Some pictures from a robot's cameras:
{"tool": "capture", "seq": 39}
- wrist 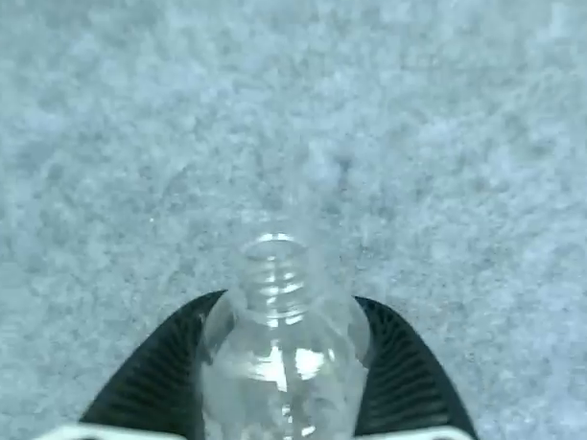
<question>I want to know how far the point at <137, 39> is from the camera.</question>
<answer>107 mm</answer>
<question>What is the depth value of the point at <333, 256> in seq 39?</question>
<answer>129 mm</answer>
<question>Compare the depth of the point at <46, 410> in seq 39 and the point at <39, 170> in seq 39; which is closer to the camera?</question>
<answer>the point at <39, 170> in seq 39</answer>
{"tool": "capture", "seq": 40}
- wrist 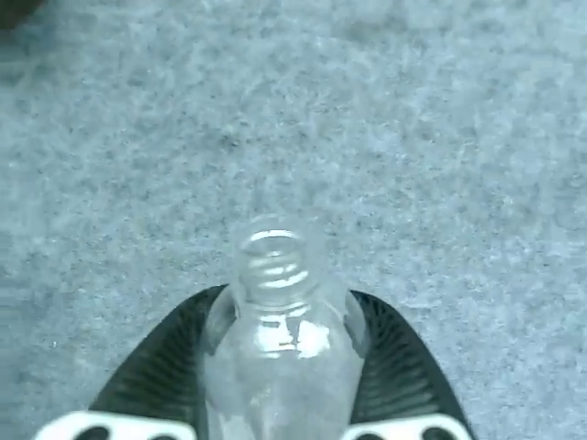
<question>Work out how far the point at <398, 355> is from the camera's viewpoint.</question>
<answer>94 mm</answer>
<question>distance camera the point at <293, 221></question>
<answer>172 mm</answer>
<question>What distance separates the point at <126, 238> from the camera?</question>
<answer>169 mm</answer>
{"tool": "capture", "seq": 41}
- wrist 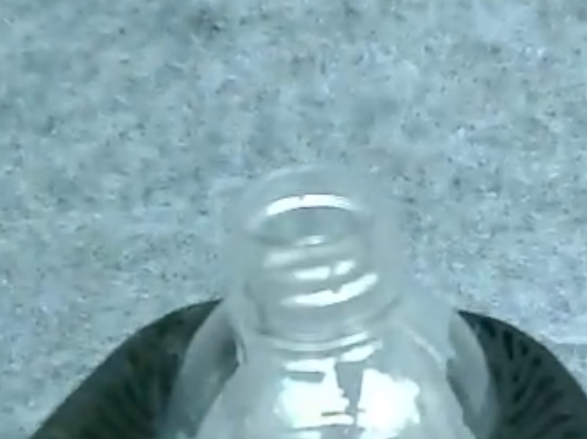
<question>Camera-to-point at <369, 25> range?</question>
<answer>166 mm</answer>
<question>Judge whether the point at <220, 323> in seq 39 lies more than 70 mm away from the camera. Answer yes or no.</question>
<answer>yes</answer>
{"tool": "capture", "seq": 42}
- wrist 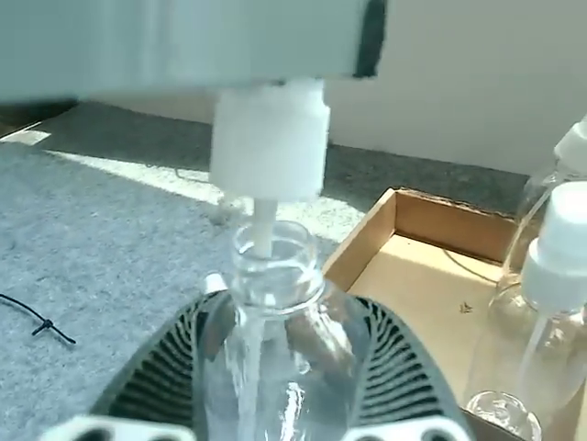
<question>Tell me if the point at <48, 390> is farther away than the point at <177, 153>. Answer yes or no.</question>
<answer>no</answer>
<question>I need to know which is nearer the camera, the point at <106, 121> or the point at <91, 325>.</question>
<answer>the point at <91, 325></answer>
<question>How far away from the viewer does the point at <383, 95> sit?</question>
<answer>430 mm</answer>
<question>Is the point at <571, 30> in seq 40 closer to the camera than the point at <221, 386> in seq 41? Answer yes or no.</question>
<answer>no</answer>
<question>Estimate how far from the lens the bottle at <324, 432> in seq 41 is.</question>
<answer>113 mm</answer>
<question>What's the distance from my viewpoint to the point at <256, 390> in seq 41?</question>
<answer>115 mm</answer>
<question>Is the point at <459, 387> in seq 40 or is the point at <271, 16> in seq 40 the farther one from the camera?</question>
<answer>the point at <459, 387> in seq 40</answer>
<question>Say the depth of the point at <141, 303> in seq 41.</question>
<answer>182 mm</answer>
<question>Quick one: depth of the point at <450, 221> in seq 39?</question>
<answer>123 mm</answer>
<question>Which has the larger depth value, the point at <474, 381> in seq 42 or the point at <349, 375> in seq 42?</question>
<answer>the point at <474, 381> in seq 42</answer>
